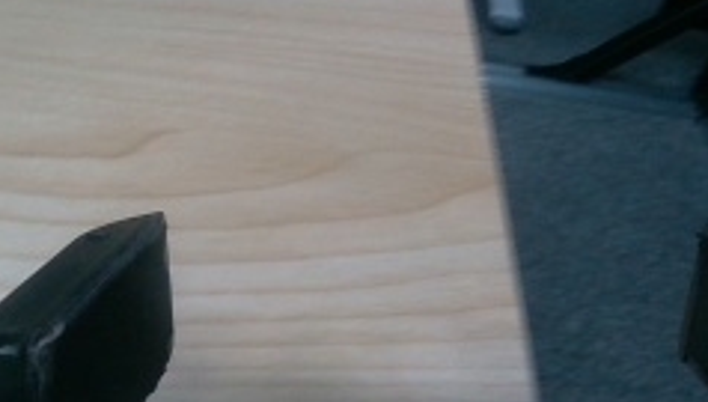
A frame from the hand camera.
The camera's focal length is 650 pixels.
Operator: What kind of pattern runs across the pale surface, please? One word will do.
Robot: Grain
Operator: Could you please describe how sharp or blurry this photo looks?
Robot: Somewhat blurry and soft
Operator: camera to the surface at (545, 385) distance pls
Robot: 31.5 inches
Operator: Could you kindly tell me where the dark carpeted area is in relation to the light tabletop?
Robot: The dark carpeted area is to the right of the light tabletop.
Operator: Taking 20 inches as the threshold, is the grey floor located at (629, 314) beyond it from the camera?
Robot: Yes
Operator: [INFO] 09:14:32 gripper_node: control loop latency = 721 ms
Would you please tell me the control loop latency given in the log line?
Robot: The control loop latency is 721 ms.
